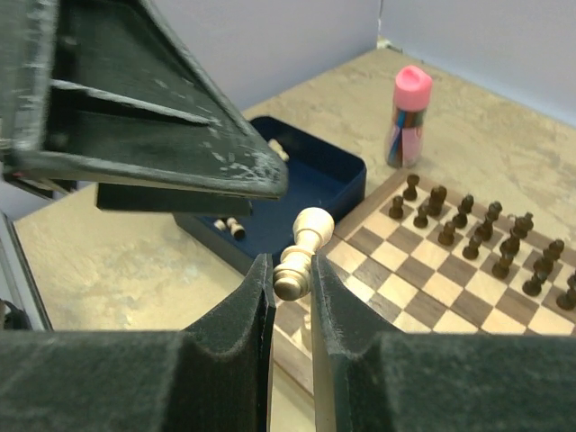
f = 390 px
Question: Compute the depth of point (274, 353) in camera coordinates.
Answer: 13.6 inches

Question: the depth at point (281, 289)?
Answer: 5.4 inches

Question: Now determine: point (225, 103) or point (363, 133), which is farther from the camera?
Answer: Point (363, 133)

Question: How far is point (3, 51) from where the picture was taken?
Answer: 4.2 inches

Question: Is it the case that point (527, 73) lies farther from the camera than point (264, 387)?
Answer: Yes

Question: need distance point (3, 51) to point (225, 103)
Answer: 2.5 inches

